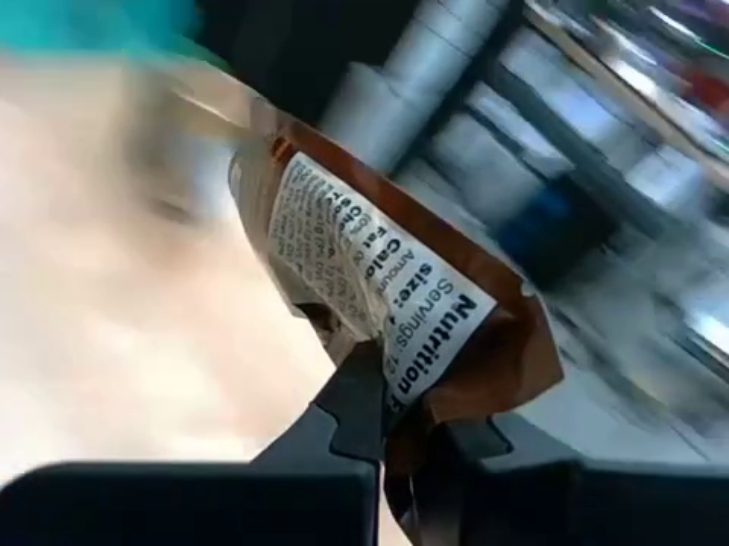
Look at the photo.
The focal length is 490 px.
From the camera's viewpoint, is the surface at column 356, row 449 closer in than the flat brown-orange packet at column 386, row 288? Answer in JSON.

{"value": true}

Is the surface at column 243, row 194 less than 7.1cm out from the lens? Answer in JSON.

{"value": false}

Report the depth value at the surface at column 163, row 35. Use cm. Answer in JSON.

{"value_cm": 52}

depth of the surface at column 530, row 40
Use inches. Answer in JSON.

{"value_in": 93}

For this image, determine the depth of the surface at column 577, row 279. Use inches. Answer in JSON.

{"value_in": 96}

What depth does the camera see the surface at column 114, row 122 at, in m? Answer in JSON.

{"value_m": 0.44}

